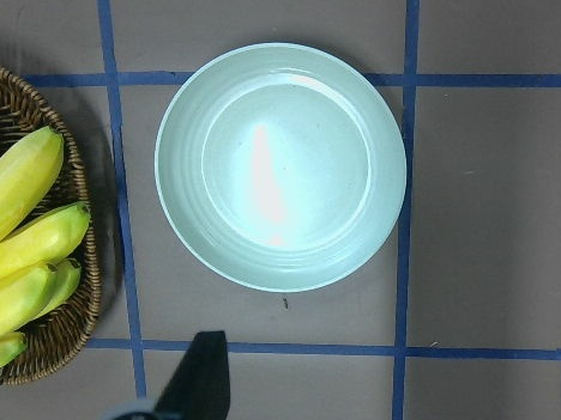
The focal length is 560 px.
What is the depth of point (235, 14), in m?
0.43
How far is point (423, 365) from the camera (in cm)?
50.1
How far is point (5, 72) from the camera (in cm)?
41.4
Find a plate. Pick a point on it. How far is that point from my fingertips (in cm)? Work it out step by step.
Where the fingertips would meet: pixel (395, 342), depth: about 15.9 cm
Plate: pixel (279, 159), depth: about 45.3 cm
Forward = object depth - fingertip depth = 45.3 - 15.9 = 29.4 cm
Right of the fingertips: about -7.2 cm
Down from the fingertips: about -7.6 cm
Distance = sqrt(forward^2 + right^2 + down^2) = sqrt(29.4^2 + (-7.2)^2 + (-7.6)^2) = 31.2 cm
